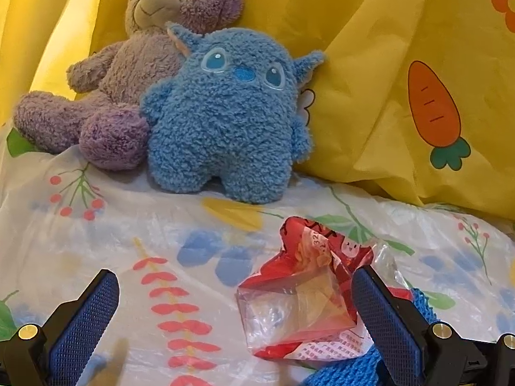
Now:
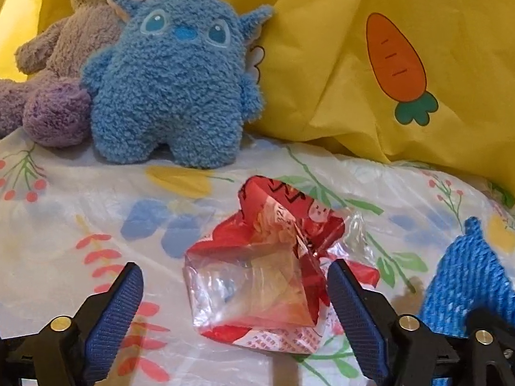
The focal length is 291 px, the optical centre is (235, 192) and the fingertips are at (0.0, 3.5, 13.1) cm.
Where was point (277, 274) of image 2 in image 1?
[319, 294]
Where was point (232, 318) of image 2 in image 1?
[283, 337]
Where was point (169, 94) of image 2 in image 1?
[228, 132]
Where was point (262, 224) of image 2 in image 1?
[302, 252]
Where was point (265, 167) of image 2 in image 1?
[311, 205]
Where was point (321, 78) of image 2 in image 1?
[367, 125]
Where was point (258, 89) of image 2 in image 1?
[307, 131]
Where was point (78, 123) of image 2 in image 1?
[136, 149]
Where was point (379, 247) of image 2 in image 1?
[409, 284]
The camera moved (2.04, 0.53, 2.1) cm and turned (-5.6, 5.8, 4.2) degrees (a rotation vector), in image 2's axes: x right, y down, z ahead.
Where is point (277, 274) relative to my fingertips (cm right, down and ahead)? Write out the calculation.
In image 1: (319, 294)
Lens distortion: too large to triangulate
Depth by eye ~ 15.3 cm
Right of the camera ~ 2.3 cm
Down from the camera ~ 4.5 cm
From the fingertips = (right, down, depth) - fingertips = (2.3, 4.5, 15.3) - (0.0, 3.5, 13.1) = (2.3, 1.0, 2.2) cm
If I closed now, would that point be between the fingertips? no
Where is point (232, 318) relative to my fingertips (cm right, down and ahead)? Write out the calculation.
In image 1: (283, 337)
Lens distortion: too large to triangulate
Depth by eye ~ 16.0 cm
Right of the camera ~ -0.1 cm
Down from the camera ~ 7.5 cm
From the fingertips = (right, down, depth) - fingertips = (-0.1, 7.5, 16.0) - (0.0, 3.5, 13.1) = (-0.1, 4.0, 2.9) cm
If I closed now, would that point be between the fingertips? no
